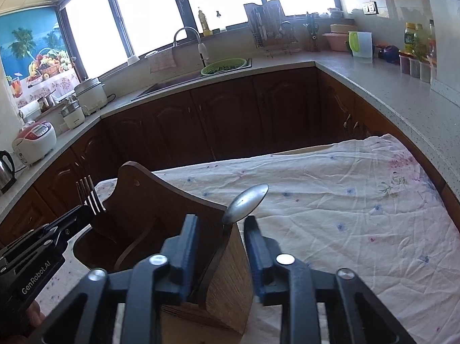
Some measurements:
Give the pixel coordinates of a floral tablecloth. (348, 222)
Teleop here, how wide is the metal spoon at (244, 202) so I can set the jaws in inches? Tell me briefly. Measured across, the metal spoon at (244, 202) comes to 0.5 in.
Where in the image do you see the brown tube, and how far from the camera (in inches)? I can't find the brown tube in this picture.
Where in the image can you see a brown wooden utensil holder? (146, 205)
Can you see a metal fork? Yes
